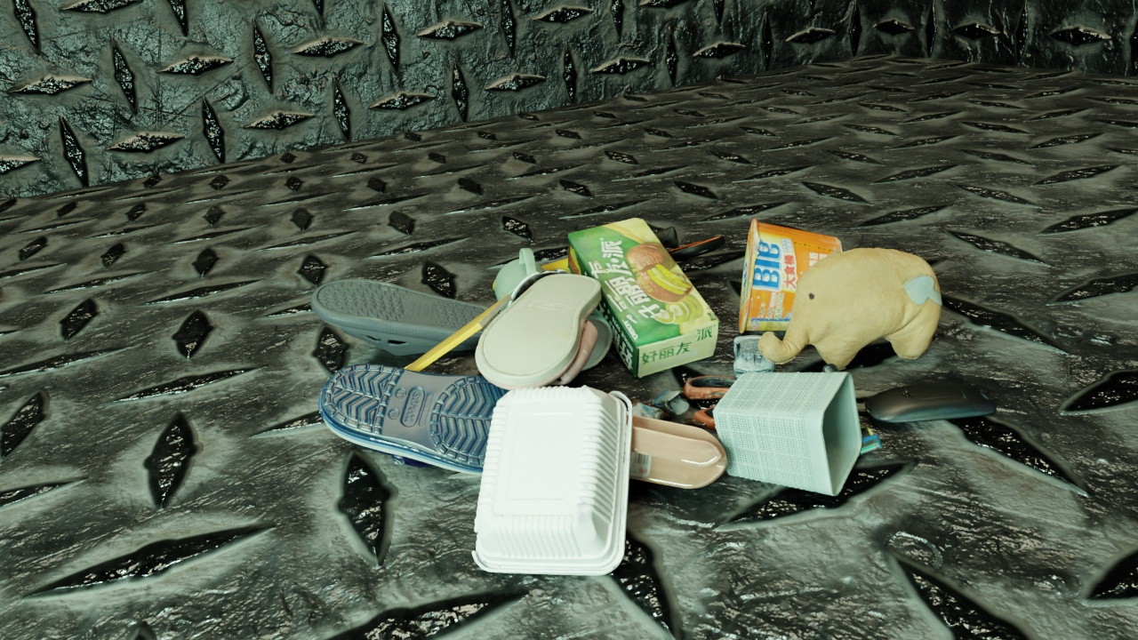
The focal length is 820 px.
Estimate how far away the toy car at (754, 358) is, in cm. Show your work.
Opposite edges: (733, 365), (774, 365)
Real size parallel to the image plane ≈ 5.0 cm
Size in pixels = 774 - 733 = 41 px
Depth = focal length × real size / size in pixels = 820 × 5.0 / 41 = 100.0 cm
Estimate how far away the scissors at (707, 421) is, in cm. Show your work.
Opposite edges: (699, 409), (867, 411)
Real size parallel to the image plane ≈ 18.4 cm
Size in pixels = √((867 - 699)² + (411 - 409)²) = 168 px
Depth = focal length × real size / size in pixels = 820 × 18.4 / 168 = 89.8 cm
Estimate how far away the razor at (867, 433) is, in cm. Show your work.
Opposite edges: (833, 366), (871, 451)
Real size parallel to the image plane ≈ 9.8 cm
Size in pixels = √((871 - 833)² + (451 - 366)²) = 93 px
Depth = focal length × real size / size in pixels = 820 × 9.8 / 93 = 86.4 cm
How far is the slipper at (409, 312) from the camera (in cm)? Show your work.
Opposite edges: (311, 296), (458, 329)
Real size parallel to the image plane ≈ 21.0 cm
Size in pixels = √((458 - 311)² + (329 - 296)²) = 151 px
Depth = focal length × real size / size in pixels = 820 × 21.0 / 151 = 114.0 cm
